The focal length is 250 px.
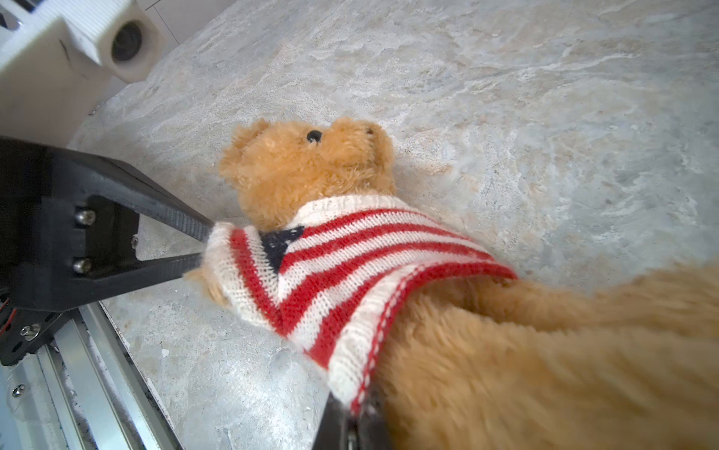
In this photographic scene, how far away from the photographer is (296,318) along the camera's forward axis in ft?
0.343

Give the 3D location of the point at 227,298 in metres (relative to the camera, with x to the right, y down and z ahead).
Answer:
(-0.053, 0.023, 0.112)

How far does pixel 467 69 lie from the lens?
1.027 ft

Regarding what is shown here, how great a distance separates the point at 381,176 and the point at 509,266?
12.9 cm

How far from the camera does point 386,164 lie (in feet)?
0.595

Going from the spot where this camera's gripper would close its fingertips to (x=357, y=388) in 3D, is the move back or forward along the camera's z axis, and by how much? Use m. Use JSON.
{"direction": "back", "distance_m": 0.019}

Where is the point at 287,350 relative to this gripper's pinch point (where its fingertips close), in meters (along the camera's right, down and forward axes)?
(-0.049, 0.034, 0.118)

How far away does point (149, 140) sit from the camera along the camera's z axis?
1.231 ft

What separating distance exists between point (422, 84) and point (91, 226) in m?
0.343

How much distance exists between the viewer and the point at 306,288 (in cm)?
10.8

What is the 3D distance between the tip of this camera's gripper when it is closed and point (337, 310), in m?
0.026

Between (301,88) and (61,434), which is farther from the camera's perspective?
(301,88)

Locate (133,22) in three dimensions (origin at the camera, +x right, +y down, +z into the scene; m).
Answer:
(-0.098, -0.096, 0.118)

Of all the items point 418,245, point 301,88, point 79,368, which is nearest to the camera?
point 418,245

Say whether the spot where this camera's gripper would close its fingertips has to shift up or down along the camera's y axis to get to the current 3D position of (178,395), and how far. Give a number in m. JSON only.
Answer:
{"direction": "down", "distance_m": 0.070}

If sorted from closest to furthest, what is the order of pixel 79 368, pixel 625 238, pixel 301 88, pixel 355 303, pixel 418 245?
pixel 355 303
pixel 418 245
pixel 625 238
pixel 79 368
pixel 301 88

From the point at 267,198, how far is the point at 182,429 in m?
0.188

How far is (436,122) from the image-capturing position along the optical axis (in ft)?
0.937

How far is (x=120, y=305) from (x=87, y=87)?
0.214 m

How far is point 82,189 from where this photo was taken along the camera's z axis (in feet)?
0.377

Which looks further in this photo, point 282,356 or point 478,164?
point 478,164

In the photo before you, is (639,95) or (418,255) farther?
(639,95)

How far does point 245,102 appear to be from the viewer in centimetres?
37.1

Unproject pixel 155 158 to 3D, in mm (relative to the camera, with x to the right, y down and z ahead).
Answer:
(-267, -110, 354)

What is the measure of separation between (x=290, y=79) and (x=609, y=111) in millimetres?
380

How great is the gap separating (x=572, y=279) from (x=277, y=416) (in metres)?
0.247

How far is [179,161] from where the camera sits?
0.342 meters
